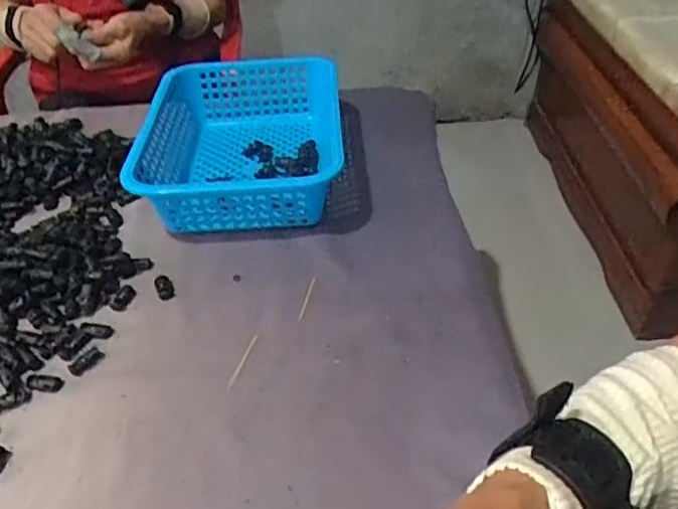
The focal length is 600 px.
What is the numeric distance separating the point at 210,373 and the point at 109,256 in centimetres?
19.1

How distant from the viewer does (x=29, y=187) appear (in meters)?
0.699

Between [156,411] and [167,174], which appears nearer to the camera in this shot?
[156,411]

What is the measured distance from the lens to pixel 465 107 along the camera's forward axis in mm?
1771

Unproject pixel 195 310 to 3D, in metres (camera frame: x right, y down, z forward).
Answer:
(-0.133, 0.052, 0.558)

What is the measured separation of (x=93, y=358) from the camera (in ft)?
1.695

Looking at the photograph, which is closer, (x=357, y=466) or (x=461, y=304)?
(x=357, y=466)

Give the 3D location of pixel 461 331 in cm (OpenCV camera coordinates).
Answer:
(10.9, 6.9, 53.8)

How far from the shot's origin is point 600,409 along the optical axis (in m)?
0.287

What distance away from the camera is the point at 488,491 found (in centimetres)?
23.1

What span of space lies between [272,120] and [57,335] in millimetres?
403

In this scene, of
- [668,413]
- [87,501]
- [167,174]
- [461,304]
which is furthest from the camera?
[167,174]

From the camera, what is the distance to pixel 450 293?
582 mm

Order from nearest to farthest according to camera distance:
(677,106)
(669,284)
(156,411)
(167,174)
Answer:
(156,411), (167,174), (677,106), (669,284)

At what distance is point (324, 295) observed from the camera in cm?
56.6

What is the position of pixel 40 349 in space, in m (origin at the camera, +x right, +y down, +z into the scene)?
(-0.259, 0.083, 0.523)

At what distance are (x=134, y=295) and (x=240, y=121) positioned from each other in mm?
332

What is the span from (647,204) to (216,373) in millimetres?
852

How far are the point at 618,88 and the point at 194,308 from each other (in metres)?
0.810

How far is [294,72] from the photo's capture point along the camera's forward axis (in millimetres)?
797

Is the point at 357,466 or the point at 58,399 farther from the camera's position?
the point at 58,399

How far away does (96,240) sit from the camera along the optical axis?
62.2 cm

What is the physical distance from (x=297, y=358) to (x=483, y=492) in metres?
0.295
